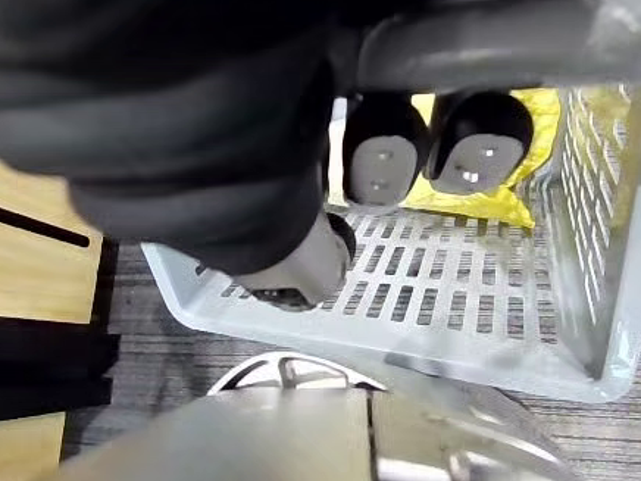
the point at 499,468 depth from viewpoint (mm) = 99
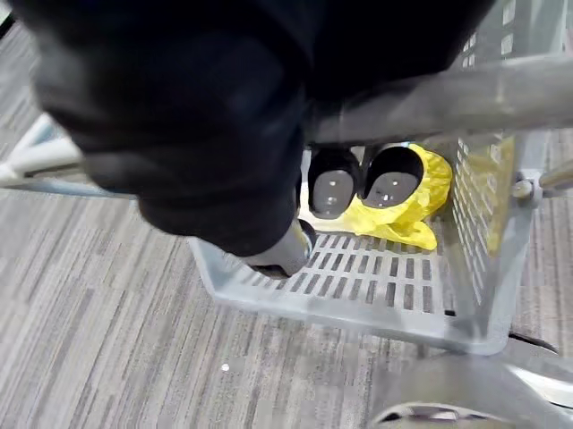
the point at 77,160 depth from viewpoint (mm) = 92
